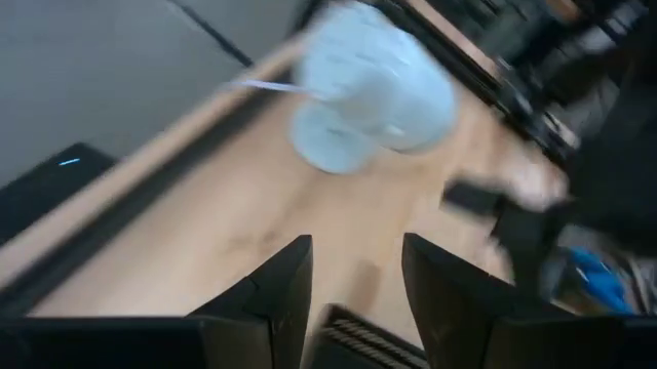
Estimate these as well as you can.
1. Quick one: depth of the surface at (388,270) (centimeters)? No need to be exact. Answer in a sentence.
The surface at (388,270) appears at a camera distance of 38 centimeters.
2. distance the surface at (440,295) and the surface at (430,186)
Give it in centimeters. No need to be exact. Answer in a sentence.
In the real scene, the surface at (440,295) and the surface at (430,186) are separated by 42 centimeters, point to point.
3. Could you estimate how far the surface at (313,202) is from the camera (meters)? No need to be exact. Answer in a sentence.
The surface at (313,202) has a depth from the camera of 0.38 meters.
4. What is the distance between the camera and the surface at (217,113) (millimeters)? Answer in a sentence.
The surface at (217,113) has a depth from the camera of 357 millimeters.
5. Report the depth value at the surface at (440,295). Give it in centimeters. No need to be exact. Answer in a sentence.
From the lens, the surface at (440,295) is about 8 centimeters away.
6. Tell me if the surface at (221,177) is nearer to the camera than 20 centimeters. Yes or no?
no
